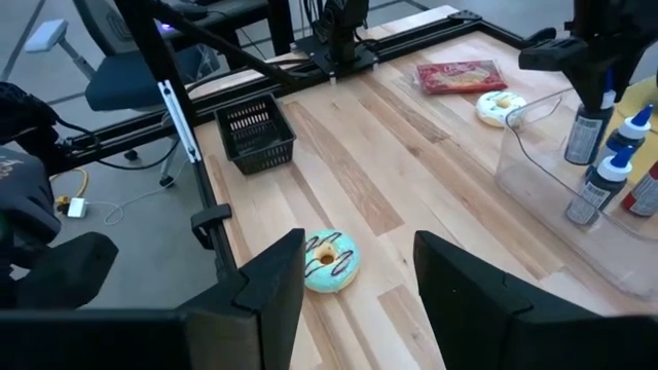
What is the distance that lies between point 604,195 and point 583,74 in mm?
144

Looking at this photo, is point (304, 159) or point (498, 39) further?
point (498, 39)

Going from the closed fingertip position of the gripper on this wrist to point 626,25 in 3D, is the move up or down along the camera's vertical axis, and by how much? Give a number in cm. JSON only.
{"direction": "up", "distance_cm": 17.8}

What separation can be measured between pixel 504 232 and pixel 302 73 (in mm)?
515

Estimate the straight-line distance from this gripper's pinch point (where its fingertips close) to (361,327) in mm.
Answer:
303

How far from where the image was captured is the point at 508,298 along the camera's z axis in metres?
0.063

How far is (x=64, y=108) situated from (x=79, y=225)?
1.216 m

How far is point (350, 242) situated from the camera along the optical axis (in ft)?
1.385

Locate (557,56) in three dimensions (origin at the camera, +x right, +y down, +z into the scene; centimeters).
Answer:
(22.0, -12.7, 31.9)

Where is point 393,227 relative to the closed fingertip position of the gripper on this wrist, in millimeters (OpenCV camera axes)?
(77, 38, 355)

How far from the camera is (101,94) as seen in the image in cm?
153.0

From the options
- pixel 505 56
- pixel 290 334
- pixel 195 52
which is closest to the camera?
pixel 290 334

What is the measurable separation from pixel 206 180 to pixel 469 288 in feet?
1.816

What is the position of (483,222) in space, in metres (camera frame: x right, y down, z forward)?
(0.211, 0.049, 0.456)

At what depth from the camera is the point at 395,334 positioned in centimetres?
36.8

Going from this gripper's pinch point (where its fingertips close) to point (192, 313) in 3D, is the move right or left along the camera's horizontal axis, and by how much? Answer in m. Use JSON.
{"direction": "left", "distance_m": 0.026}

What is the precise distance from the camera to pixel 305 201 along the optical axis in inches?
20.20

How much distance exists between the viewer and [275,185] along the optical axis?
0.544 meters

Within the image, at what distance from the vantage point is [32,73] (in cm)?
285.6

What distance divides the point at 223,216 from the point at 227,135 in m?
0.163

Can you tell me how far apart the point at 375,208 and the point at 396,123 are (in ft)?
0.674

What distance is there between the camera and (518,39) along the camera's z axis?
2.495 ft

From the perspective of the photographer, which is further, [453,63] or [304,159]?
[453,63]

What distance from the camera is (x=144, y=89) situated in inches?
60.53

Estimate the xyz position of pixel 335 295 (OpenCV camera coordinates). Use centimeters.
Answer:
(0.7, 13.2, 40.5)

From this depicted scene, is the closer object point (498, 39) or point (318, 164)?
point (318, 164)

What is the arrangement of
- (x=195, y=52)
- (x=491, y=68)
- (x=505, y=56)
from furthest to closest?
1. (x=195, y=52)
2. (x=505, y=56)
3. (x=491, y=68)
